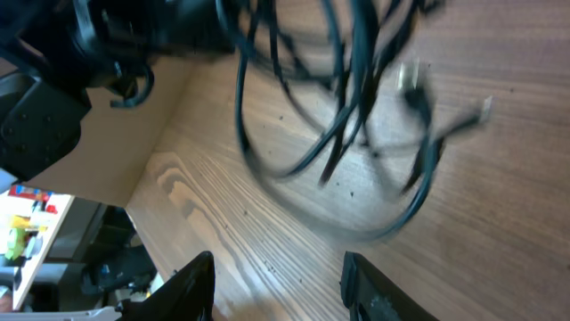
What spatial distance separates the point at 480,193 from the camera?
30.7 cm

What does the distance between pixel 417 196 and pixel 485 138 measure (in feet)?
0.319

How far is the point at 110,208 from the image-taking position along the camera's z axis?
2271 millimetres

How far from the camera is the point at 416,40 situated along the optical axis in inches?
16.27

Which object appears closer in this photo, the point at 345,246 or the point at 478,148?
the point at 478,148

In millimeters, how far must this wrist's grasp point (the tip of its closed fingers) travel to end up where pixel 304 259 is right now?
347

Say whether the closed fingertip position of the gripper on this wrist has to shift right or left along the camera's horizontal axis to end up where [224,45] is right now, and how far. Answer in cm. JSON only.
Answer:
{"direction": "left", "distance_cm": 3.9}

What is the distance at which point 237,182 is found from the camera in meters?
0.576

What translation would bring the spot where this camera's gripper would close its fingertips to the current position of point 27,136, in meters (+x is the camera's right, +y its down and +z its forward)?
(-0.184, -0.051, 0.112)

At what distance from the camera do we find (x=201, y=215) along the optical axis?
0.619 m

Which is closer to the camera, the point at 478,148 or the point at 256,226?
the point at 478,148

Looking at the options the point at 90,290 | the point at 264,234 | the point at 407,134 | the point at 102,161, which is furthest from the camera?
the point at 90,290

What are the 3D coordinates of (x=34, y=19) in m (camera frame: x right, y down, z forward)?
(-0.168, -0.095, 0.194)

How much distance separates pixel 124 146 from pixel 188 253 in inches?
16.29

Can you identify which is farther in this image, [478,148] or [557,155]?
[478,148]

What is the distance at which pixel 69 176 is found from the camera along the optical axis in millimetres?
769

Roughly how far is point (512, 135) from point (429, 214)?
120mm

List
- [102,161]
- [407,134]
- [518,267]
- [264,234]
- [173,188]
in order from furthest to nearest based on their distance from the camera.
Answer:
[102,161] → [173,188] → [264,234] → [407,134] → [518,267]

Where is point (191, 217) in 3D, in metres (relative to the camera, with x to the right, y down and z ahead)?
(-0.203, 0.128, 0.644)

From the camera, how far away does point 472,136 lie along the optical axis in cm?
32.9

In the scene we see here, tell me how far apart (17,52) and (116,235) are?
8.232ft

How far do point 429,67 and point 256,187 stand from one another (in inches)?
13.25

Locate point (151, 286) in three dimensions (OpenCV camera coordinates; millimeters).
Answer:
(-985, 958, 2168)

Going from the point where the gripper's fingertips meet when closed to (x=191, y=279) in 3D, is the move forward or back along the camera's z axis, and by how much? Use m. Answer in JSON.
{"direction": "back", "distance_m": 0.023}

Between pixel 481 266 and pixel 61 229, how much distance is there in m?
2.598

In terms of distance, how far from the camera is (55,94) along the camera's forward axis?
20.4cm

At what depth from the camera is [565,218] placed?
0.260 meters
